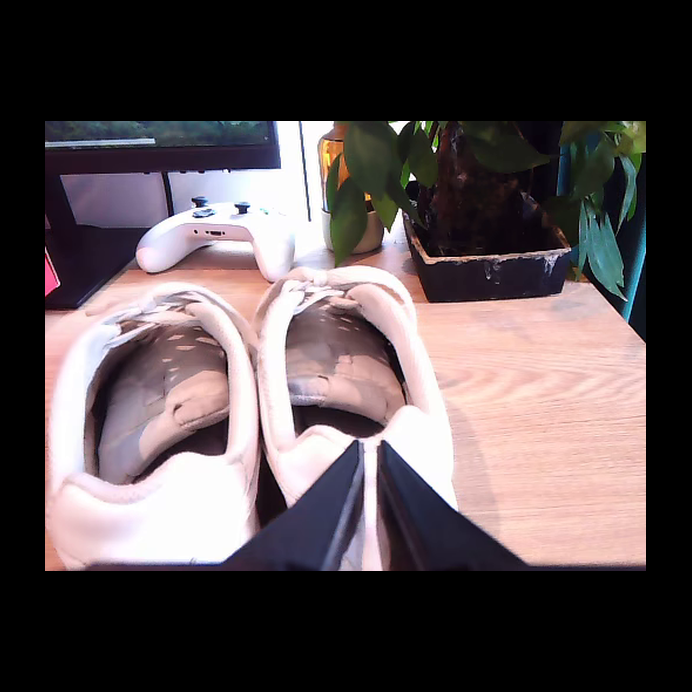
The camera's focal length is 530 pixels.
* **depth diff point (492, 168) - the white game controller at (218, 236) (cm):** -10
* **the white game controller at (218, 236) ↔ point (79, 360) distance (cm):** 31
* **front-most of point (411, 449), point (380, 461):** point (380, 461)
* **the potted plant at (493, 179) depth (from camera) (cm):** 46
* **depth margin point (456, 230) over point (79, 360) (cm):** 25
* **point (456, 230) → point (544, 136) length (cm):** 11
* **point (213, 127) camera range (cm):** 41
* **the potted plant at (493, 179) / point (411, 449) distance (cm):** 34
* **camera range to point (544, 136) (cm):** 46
